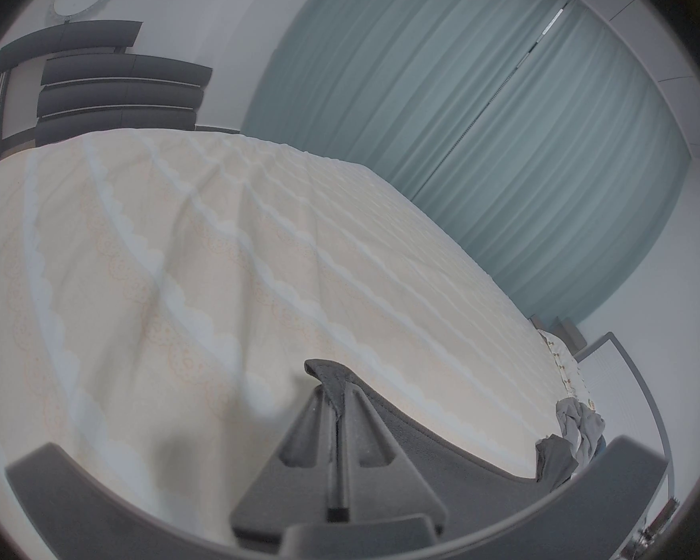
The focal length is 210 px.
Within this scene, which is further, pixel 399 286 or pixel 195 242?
pixel 399 286

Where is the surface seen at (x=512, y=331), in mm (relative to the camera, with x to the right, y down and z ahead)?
(493, 154, 525)

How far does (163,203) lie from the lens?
0.448ft

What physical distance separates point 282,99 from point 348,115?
64.4cm

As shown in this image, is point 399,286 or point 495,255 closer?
point 399,286

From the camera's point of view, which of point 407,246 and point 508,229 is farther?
point 508,229

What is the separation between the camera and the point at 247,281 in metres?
0.14

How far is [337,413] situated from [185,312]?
102 millimetres

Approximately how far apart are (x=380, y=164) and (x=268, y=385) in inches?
55.19

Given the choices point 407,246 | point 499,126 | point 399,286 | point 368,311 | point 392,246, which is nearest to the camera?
point 368,311

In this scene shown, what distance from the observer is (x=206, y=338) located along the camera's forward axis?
0.10 metres

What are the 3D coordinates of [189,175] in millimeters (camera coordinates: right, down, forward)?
(-182, -121, 181)

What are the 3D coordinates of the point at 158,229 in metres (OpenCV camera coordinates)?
(-0.146, -0.039, 0.118)

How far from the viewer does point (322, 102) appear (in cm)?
118.6

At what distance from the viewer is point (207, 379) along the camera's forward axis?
8.5cm

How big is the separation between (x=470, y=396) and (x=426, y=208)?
1.24 m

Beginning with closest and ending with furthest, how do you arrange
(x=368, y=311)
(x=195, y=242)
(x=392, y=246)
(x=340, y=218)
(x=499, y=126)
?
(x=195, y=242)
(x=368, y=311)
(x=340, y=218)
(x=392, y=246)
(x=499, y=126)

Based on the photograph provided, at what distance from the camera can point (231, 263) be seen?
0.14 m

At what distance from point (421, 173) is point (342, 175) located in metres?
0.83

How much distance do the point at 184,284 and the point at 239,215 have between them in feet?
0.32

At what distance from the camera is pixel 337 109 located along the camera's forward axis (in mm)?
1174

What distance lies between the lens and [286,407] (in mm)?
101

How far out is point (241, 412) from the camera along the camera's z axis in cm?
8.4
